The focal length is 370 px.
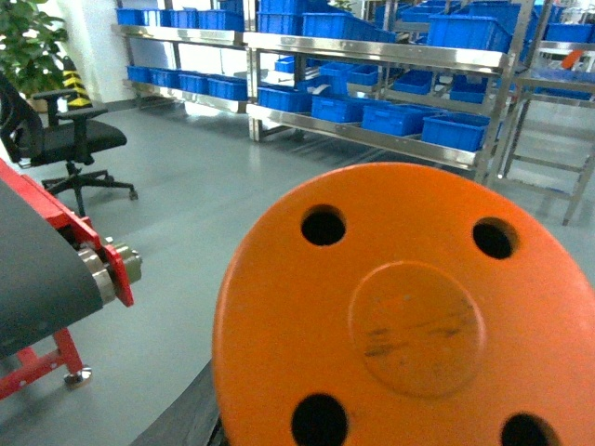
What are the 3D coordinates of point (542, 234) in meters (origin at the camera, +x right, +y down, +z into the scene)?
(0.050, 0.001, 0.078)

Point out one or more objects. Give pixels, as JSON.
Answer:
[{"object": "potted plant", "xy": [28, 47]}]

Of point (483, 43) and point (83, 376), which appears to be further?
point (483, 43)

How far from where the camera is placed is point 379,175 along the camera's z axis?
0.083 m

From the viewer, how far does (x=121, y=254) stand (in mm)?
536

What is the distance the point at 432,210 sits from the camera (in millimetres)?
79

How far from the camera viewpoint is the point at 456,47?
2.107m

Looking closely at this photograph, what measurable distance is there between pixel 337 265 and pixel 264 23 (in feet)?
10.437

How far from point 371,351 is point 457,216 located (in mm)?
34

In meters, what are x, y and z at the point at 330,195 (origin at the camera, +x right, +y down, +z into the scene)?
(0.006, -0.008, 0.081)

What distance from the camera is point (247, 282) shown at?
0.239 ft

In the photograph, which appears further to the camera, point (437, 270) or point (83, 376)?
point (83, 376)

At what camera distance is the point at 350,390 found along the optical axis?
0.065 metres

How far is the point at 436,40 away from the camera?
215.1cm

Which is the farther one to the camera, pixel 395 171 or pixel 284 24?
pixel 284 24

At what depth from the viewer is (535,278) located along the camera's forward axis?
7.2 cm
